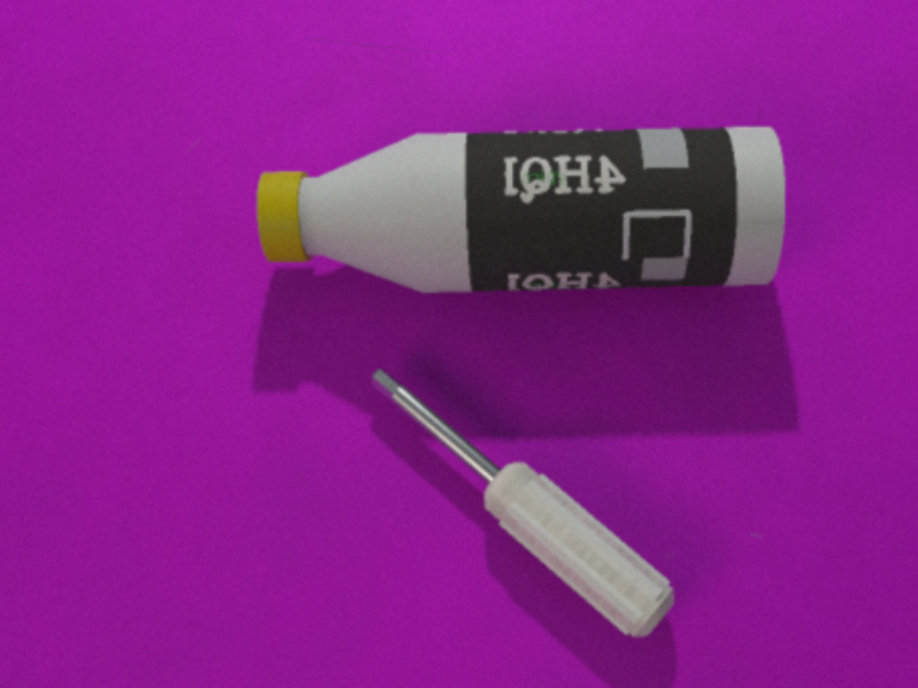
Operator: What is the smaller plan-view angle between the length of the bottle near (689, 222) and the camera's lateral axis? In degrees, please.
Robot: about 0°
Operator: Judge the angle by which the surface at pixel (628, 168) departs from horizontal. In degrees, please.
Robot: about 1°
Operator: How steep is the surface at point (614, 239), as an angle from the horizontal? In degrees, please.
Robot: about 50°
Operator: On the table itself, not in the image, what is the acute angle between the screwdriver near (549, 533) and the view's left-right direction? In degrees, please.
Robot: about 43°
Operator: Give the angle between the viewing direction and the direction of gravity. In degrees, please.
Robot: about 22°
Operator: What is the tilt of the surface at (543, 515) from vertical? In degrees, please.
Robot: about 83°
